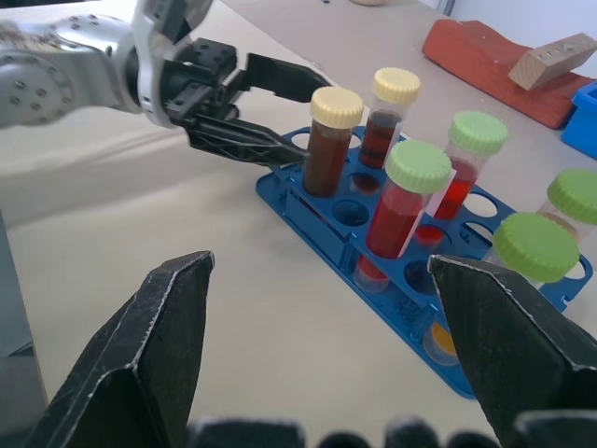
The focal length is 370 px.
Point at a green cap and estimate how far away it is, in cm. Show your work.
Position in the image: (417, 165)
Edges: (389, 152), (446, 180)
Span in pixels = sqrt((446 - 389)^2 + (180 - 152)^2) = 64 px
True span: about 3.3 cm
Depth = focal length * true span / span in pixels = 370 * 3.3 / 64 = 19.1 cm
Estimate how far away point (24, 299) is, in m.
0.241
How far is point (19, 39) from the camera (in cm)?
22.8
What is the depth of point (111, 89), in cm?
25.4
